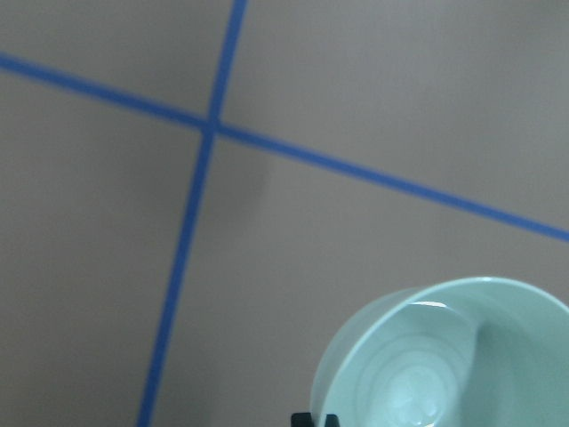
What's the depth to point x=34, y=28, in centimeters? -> 28.1 centimeters.
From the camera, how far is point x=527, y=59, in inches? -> It's about 15.4 inches away.
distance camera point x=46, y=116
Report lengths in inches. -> It's about 11.3 inches away.
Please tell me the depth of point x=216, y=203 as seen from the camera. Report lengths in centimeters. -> I'd say 32.1 centimeters.
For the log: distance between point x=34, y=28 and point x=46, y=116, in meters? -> Straight line: 0.059 meters.
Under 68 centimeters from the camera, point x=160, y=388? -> Yep.
